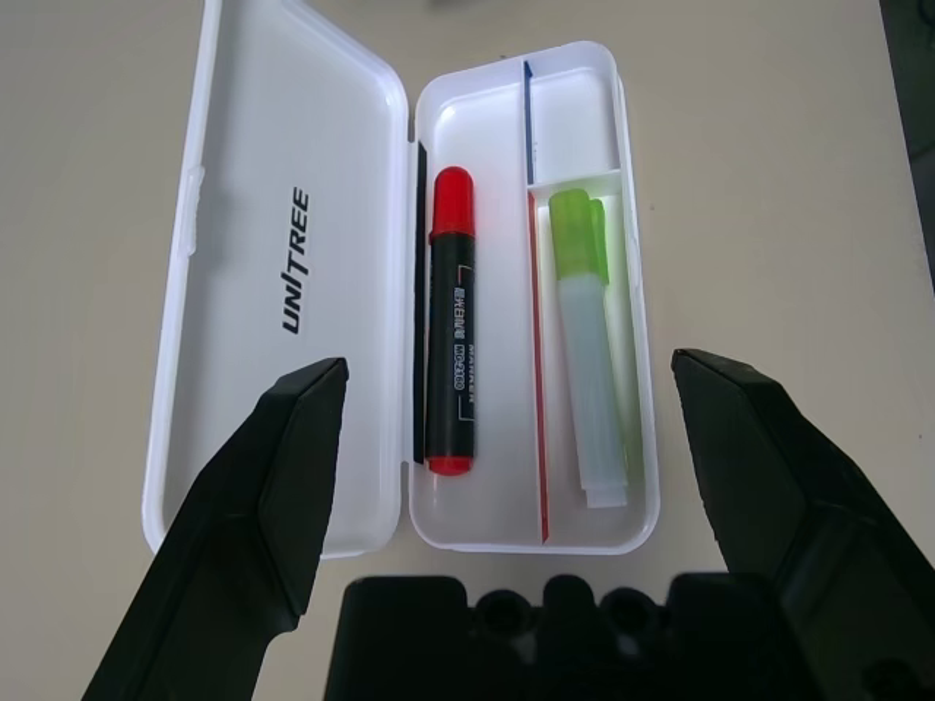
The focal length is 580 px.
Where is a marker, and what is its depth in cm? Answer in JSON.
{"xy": [449, 405], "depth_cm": 20.3}
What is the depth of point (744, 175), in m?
0.21
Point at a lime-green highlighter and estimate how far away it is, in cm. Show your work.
Position in the image: (576, 215)
Opposite edges: (574, 189), (602, 505)
Size in the image = sqrt((602 - 574)**2 + (505 - 189)**2) = 317 px
Physical size ~ 10.9 cm
Distance = focal length * physical size / size in the image = 580 * 10.9 / 317 = 19.9 cm
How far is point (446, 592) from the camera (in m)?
0.07
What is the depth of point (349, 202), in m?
0.22
